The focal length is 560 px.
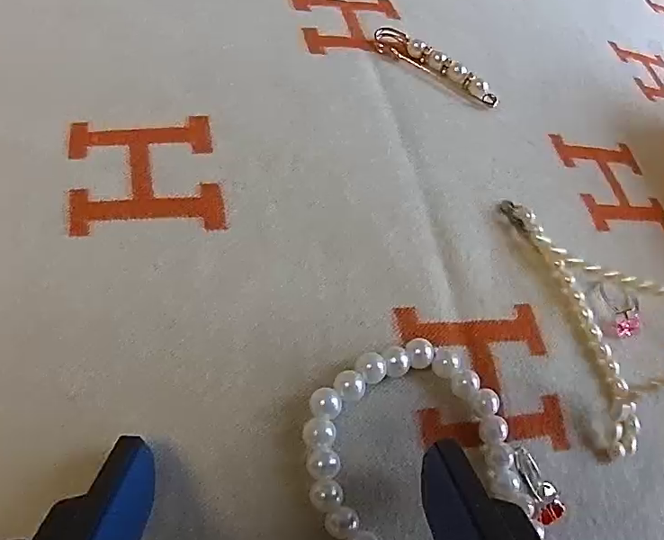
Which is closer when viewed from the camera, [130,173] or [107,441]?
[107,441]

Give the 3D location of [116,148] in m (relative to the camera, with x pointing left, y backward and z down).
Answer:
(0.065, -0.159, -0.038)

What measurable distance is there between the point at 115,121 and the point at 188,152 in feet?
0.09

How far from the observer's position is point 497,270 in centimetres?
16.4

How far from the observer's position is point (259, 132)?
172 millimetres

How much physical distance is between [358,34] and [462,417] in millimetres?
150

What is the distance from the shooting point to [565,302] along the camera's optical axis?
0.541ft

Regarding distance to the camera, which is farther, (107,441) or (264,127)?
(264,127)

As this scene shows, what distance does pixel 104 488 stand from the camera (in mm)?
91

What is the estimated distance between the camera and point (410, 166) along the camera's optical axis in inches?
6.98

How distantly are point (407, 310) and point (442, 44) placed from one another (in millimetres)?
127

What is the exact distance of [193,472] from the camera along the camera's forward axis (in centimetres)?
12.0

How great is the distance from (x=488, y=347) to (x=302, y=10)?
0.15 meters

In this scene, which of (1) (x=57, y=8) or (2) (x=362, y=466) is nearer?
(2) (x=362, y=466)

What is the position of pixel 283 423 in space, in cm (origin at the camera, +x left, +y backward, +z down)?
(1.1, -13.0, 3.7)

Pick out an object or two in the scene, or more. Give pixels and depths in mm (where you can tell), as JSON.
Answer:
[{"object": "H-patterned blanket", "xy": [141, 187], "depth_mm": 154}, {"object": "pearl pin", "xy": [434, 66], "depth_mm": 204}, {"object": "pink ring", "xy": [623, 313]}, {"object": "large-bead pearl bracelet", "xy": [327, 497]}]

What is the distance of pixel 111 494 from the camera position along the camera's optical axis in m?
0.09

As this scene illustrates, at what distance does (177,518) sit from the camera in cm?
11.4
